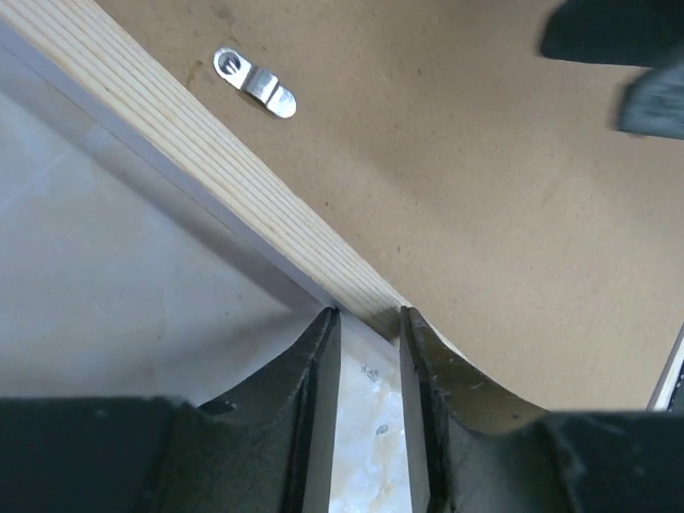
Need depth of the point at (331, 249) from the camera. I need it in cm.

Depth: 13.4 cm.

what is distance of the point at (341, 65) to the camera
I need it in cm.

About 14.3 cm.

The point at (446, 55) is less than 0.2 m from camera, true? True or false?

True.

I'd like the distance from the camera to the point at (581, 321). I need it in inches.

It's about 9.5 in away.

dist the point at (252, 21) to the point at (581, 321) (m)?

Close to 0.215 m.

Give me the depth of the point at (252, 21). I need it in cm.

Its depth is about 12.8 cm.

